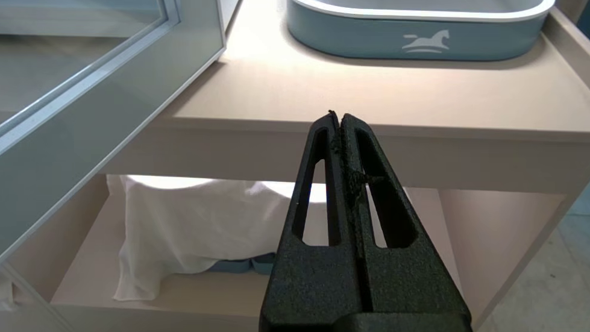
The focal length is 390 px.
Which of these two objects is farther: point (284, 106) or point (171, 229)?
point (171, 229)

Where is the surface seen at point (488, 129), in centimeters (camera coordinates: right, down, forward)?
(19.0, -3.6, 37.8)

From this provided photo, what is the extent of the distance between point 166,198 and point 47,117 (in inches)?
16.90

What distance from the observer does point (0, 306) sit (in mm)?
794

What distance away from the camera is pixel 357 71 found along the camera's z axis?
1.474ft

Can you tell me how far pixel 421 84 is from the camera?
429 mm

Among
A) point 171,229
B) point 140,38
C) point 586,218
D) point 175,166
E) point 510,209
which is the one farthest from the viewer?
point 586,218

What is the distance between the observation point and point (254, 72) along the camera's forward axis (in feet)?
1.483

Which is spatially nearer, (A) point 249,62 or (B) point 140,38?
(B) point 140,38

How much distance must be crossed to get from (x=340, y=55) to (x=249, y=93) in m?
0.129

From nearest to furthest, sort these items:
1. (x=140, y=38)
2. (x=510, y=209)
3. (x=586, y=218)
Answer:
(x=140, y=38), (x=510, y=209), (x=586, y=218)

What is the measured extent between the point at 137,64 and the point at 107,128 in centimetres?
6.3

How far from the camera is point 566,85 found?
425 mm

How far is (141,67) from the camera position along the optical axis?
1.137 feet

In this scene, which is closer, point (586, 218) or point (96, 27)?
point (96, 27)

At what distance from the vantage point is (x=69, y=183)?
292mm

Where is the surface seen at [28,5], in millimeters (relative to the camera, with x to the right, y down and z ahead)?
(-315, -190, 463)

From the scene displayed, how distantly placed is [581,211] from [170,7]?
155.9 centimetres

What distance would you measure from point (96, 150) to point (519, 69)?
1.491 feet

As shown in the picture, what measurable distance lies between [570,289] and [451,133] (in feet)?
3.765

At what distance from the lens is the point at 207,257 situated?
772 mm

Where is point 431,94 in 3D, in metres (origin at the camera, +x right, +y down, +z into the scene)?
(0.148, -0.078, 0.416)

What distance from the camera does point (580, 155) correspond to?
403 millimetres
